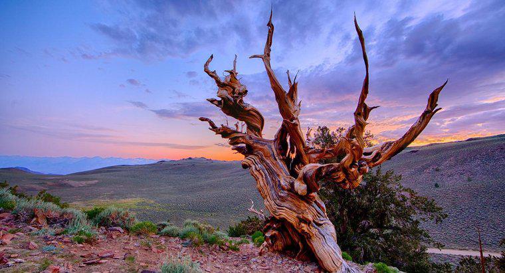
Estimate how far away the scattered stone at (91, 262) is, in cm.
432.4
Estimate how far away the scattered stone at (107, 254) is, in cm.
471.1
